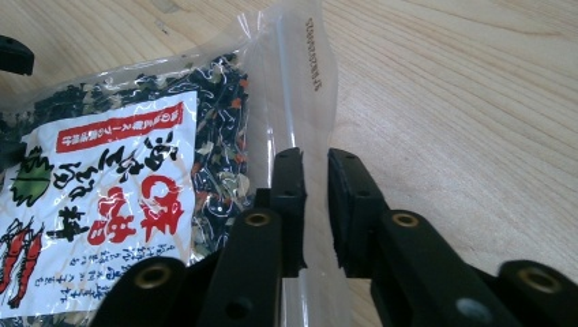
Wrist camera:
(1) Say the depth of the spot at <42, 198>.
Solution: 14.8cm
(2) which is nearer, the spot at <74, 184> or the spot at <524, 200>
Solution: The spot at <524, 200>
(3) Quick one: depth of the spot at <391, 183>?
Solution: 13.6cm
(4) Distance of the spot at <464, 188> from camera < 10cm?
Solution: No
